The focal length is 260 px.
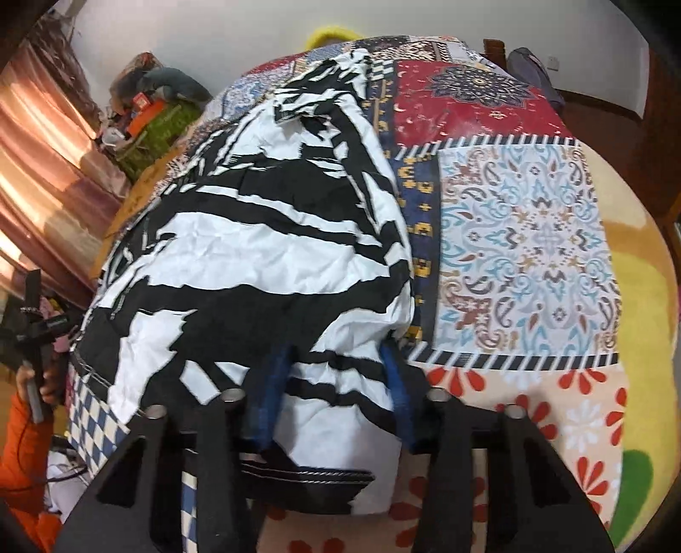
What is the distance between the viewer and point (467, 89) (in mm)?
181

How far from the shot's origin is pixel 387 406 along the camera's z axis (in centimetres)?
9.4

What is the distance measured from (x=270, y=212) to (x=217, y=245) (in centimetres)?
4.3

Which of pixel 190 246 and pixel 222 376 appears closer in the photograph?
pixel 222 376

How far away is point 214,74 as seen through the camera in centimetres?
113.4

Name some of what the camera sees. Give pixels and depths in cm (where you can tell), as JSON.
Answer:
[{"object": "curtain", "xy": [42, 170]}, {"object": "orange sleeve", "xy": [25, 425]}, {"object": "bedspread", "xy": [523, 255], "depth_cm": 12.7}]

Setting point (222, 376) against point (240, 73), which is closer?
point (222, 376)

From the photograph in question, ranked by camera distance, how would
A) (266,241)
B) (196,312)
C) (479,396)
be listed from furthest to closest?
(266,241), (196,312), (479,396)

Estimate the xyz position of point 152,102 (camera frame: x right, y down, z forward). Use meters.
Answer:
(-1.098, -1.093, 1.026)

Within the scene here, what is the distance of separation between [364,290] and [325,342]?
0.032 m

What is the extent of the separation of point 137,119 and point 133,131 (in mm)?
81

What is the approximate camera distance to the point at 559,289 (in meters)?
0.107

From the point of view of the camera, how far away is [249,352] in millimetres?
112

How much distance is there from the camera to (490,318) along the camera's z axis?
12.0cm

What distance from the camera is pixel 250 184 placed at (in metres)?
0.198

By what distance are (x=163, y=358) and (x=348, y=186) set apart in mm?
162

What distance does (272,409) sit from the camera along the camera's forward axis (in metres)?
0.076

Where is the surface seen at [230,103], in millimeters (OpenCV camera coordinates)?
(-286, -502, 573)
